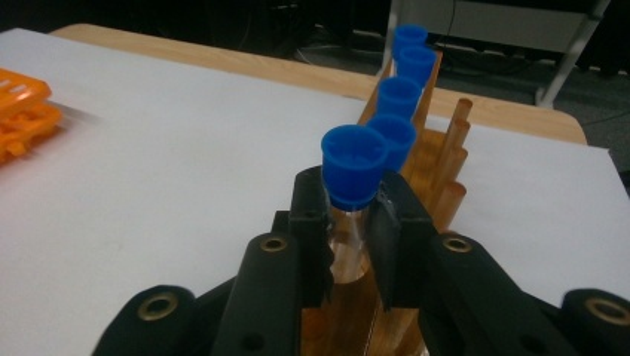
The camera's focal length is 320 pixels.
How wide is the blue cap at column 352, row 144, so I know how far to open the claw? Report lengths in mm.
13 mm
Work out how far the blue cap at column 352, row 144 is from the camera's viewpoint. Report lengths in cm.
7.3 cm
